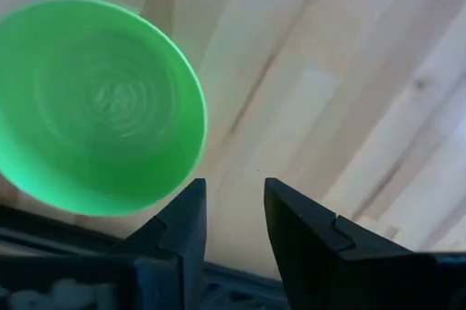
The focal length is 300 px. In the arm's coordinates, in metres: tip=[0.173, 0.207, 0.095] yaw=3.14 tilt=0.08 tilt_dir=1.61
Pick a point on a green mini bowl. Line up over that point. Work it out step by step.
Green mini bowl: at (85, 104)
Where the gripper would land: (229, 107)
Gap right in the picture ≈ -0.092 m
Gap up in the picture ≈ 0.006 m
Picture right, in the arm's axes = (cos(yaw), sin(yaw)) = (cos(3.14), sin(3.14)) = (-1.000, 0.002)
Picture up, in the arm's axes = (-sin(yaw), cos(yaw)) = (-0.002, -1.000)
Move = gap right × picture right + gap up × picture up = -0.092 × (-1.000, 0.002) + 0.006 × (-0.002, -1.000) = (0.092, -0.006) m
Goal = tip + move = (0.173, 0.207) + (0.092, -0.006) = (0.265, 0.201) m
Length of the move = √(0.092² + (-0.006)²) = 0.092 m
Lined up before moving (within 0.02 m)? 0.092 ≥ 0.02, so no
